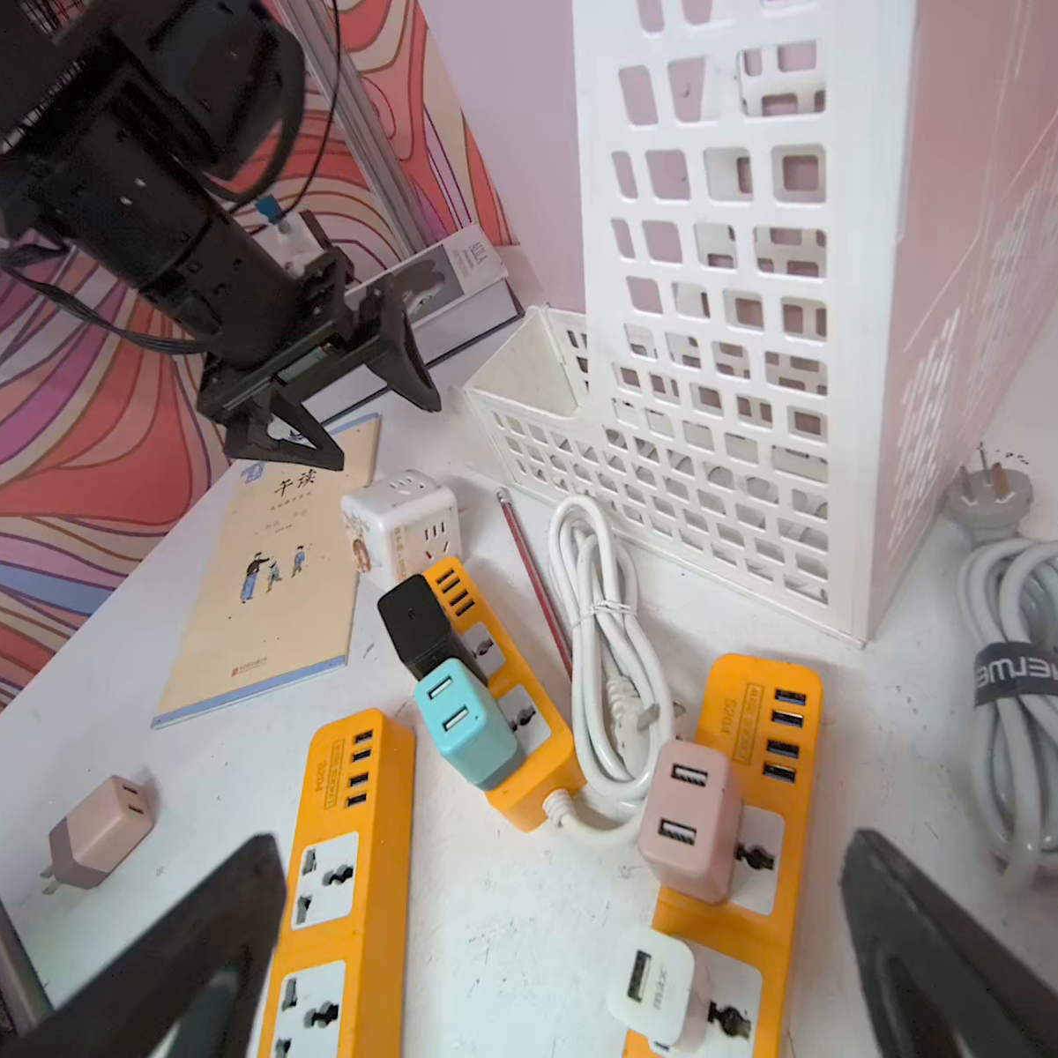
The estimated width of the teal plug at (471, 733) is 3 cm.
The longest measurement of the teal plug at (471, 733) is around 6 cm.
